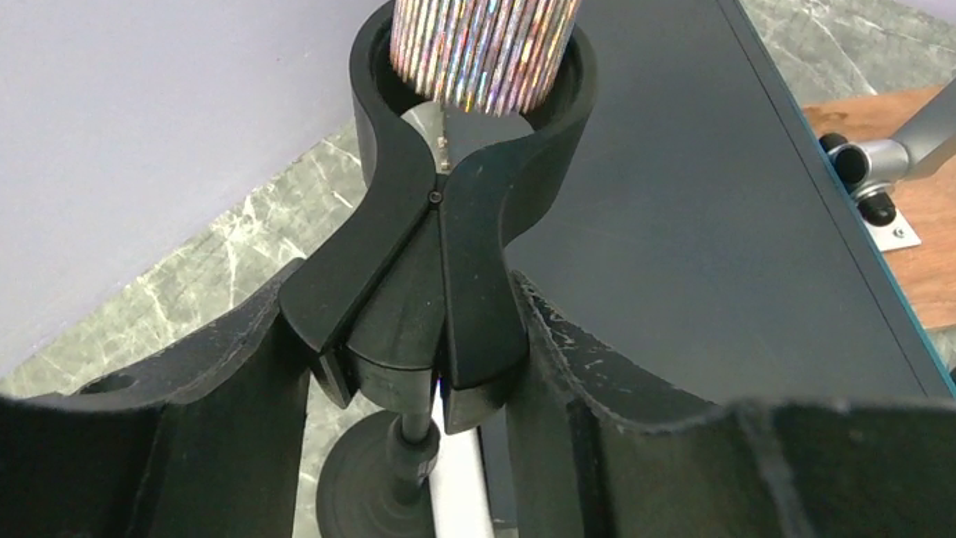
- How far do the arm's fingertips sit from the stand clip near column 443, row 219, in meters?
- 0.034 m.
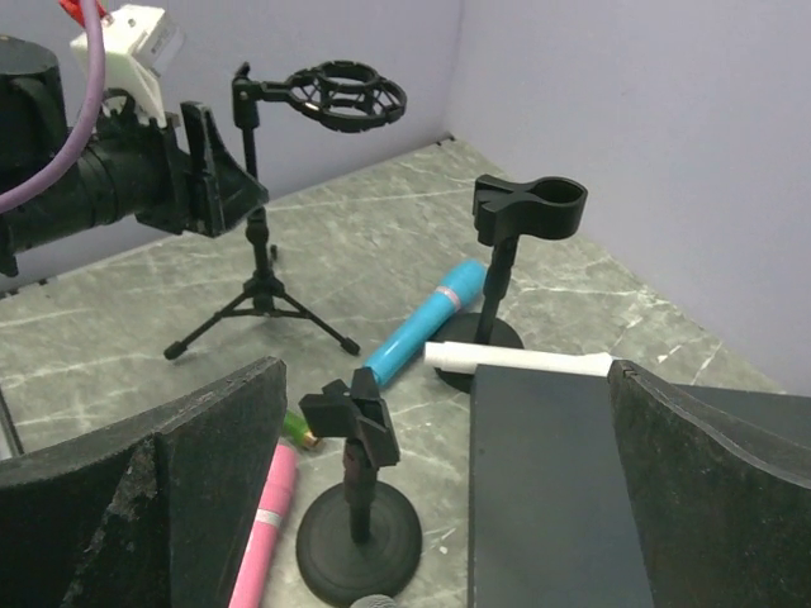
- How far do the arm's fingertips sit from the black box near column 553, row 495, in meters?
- 0.377 m.
